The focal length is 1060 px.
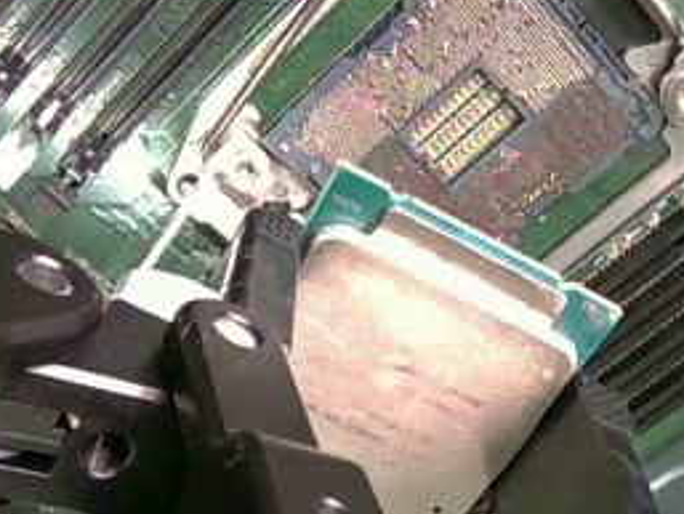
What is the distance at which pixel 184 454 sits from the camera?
11.3 cm

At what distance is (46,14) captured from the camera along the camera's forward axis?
196 mm

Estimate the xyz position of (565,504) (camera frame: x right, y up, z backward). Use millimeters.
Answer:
(30, -33, -136)

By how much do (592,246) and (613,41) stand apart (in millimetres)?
41

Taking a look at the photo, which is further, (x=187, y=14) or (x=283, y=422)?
(x=187, y=14)

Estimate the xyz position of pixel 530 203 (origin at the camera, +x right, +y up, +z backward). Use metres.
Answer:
(0.038, 0.010, -0.213)

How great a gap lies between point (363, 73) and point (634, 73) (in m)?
0.050

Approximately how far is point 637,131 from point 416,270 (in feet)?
0.276

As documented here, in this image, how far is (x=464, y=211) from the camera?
0.213 m

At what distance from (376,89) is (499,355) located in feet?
0.244

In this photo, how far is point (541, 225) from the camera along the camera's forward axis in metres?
0.215

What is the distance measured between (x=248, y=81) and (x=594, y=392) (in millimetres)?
91

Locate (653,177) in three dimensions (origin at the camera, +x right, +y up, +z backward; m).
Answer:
(0.061, 0.015, -0.211)

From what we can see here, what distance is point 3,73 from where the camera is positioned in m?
0.197

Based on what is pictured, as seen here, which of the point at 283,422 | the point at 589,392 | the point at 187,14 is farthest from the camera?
the point at 187,14

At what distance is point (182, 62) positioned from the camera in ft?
0.659

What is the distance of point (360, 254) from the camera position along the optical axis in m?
0.140

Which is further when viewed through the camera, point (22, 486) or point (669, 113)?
point (669, 113)

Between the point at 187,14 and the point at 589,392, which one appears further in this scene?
the point at 187,14

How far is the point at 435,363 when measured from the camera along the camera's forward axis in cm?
14.6

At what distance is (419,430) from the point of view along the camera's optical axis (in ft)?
0.490

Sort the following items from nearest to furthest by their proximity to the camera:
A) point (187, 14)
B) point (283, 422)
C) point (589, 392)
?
point (283, 422), point (589, 392), point (187, 14)

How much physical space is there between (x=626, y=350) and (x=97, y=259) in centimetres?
11.4
